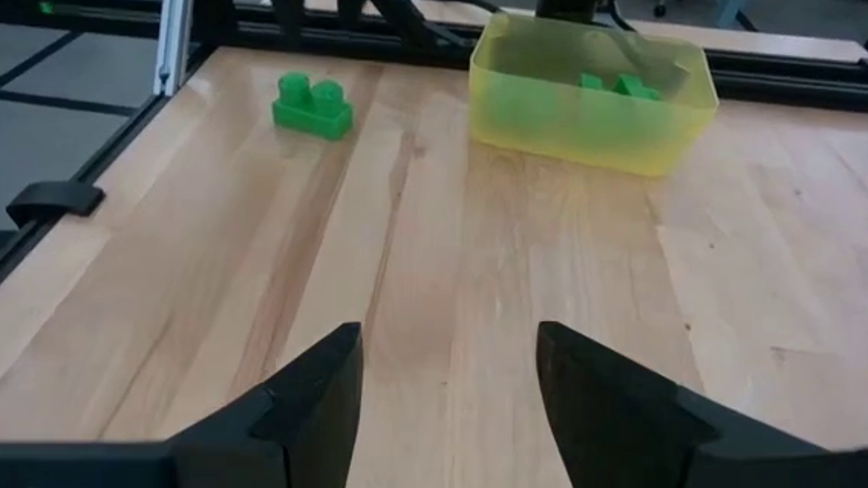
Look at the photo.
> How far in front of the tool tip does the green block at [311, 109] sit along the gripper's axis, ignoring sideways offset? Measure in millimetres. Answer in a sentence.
Looking down the gripper's axis, the fingertips are behind the green block at [311, 109] by 335 millimetres.
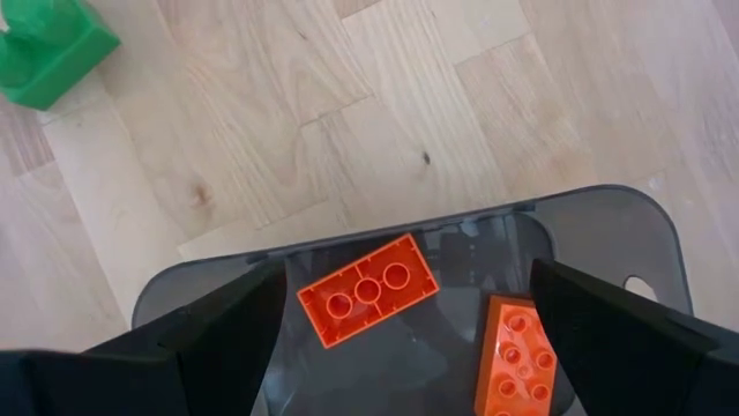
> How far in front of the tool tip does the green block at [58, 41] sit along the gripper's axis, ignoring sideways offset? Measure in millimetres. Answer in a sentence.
Looking down the gripper's axis, the fingertips are behind the green block at [58, 41] by 113 millimetres.
